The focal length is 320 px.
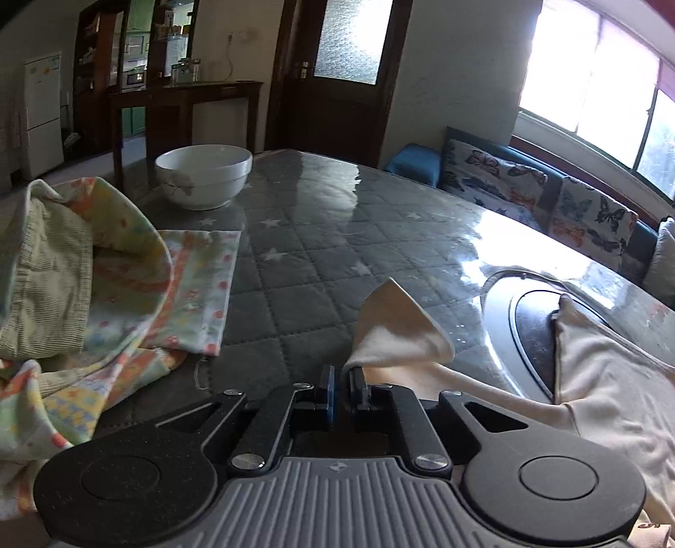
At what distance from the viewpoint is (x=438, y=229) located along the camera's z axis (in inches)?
17.07

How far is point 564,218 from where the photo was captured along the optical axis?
1.458 metres

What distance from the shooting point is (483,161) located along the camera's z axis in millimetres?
1495

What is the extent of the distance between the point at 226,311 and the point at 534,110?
9.279 ft

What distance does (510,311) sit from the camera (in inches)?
12.19

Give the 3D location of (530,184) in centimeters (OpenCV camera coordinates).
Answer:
(108.2, -63.1, 145.9)

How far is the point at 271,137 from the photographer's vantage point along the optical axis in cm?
212.2

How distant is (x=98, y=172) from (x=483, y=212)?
326.8 cm

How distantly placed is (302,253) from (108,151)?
404.4cm

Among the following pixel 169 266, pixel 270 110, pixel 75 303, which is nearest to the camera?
pixel 75 303

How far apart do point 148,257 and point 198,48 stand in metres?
2.676

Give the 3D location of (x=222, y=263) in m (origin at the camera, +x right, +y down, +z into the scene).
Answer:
(-0.111, -0.030, 0.280)

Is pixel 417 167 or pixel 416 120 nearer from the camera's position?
pixel 417 167

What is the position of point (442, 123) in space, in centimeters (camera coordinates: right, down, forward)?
(63.3, -106.7, 165.4)

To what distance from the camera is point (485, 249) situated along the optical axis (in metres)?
0.413

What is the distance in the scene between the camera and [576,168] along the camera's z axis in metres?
1.677

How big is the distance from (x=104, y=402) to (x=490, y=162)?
185.4 cm

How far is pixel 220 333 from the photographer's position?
0.219m

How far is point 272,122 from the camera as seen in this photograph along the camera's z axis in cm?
205.0

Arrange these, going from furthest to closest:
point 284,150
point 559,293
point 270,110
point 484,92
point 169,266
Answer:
point 270,110 > point 484,92 > point 284,150 > point 559,293 > point 169,266

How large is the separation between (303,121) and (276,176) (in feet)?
6.506

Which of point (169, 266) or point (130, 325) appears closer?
point (130, 325)

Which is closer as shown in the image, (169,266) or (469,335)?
(169,266)
